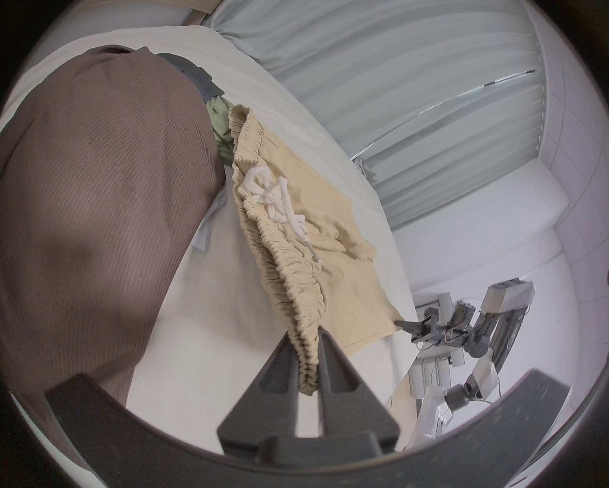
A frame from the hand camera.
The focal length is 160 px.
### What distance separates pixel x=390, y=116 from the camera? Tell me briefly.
Its depth is about 36.8 inches.

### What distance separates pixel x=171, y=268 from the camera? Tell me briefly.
Its depth is about 4.3 inches.

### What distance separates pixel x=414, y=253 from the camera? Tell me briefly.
Its depth is about 76.8 inches.

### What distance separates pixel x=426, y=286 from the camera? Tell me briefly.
Its depth is about 74.8 inches.

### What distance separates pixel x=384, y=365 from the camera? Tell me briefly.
Its depth is about 13.5 inches.

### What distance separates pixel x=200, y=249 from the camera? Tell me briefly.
Its depth is about 5.9 inches.

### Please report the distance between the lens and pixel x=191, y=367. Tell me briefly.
Maybe 3.9 inches.

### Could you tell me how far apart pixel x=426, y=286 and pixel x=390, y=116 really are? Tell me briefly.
Just about 81.9 inches.

